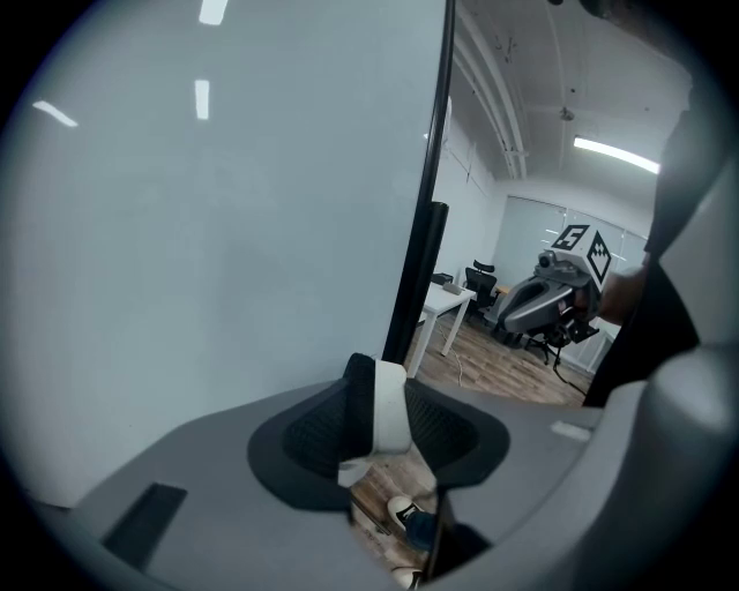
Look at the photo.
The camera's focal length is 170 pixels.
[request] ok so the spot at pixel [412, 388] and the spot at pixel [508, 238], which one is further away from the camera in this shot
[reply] spot at pixel [508, 238]
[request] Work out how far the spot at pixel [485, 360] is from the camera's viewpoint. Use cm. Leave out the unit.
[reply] 180
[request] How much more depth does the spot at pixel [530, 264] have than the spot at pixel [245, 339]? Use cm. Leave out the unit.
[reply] 220
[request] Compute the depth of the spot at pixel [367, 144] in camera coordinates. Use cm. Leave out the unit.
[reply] 9
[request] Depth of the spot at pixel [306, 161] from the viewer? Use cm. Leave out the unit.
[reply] 7
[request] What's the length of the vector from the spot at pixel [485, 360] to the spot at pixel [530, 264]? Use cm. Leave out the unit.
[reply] 188
